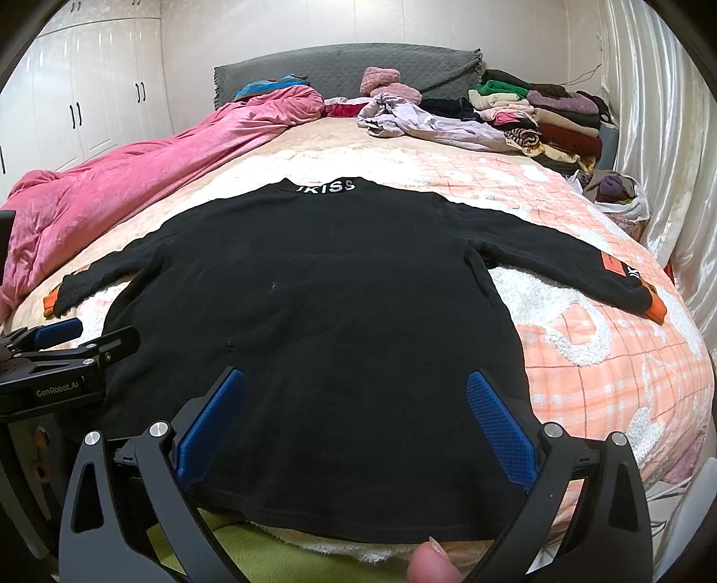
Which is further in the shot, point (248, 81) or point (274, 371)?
point (248, 81)

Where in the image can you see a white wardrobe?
[90, 98]

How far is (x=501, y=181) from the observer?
1.684 feet

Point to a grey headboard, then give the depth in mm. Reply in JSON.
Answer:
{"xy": [340, 72], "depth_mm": 1580}

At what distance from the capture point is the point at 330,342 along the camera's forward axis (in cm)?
21.0

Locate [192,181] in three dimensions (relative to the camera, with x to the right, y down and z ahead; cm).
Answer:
(-49.5, -34.1, 67.0)

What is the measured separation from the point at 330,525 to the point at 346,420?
71 millimetres

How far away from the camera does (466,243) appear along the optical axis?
0.926ft

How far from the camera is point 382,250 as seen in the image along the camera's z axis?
29.3cm

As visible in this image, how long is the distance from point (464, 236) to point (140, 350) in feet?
1.234

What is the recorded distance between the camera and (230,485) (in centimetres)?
13.0

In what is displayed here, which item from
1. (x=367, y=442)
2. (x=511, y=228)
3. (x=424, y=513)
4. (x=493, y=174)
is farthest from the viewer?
(x=493, y=174)

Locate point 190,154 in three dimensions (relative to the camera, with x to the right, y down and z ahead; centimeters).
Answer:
(-51.5, -43.3, 65.5)

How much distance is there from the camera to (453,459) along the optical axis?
142 millimetres

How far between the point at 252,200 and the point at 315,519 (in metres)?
0.418

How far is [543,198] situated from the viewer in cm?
45.3

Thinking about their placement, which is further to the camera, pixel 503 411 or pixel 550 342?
pixel 550 342

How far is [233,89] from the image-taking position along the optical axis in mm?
1649

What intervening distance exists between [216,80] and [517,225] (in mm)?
2612
